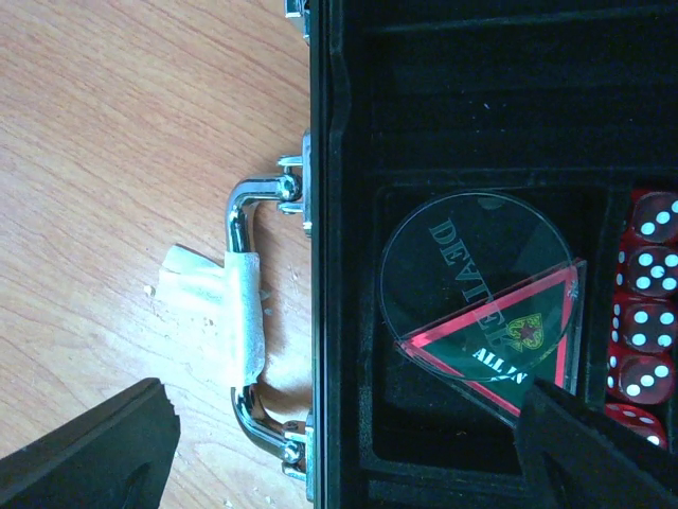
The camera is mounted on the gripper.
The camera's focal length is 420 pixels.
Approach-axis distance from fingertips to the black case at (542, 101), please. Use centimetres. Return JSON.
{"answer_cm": 7.3}
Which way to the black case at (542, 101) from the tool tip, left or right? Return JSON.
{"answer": "right"}
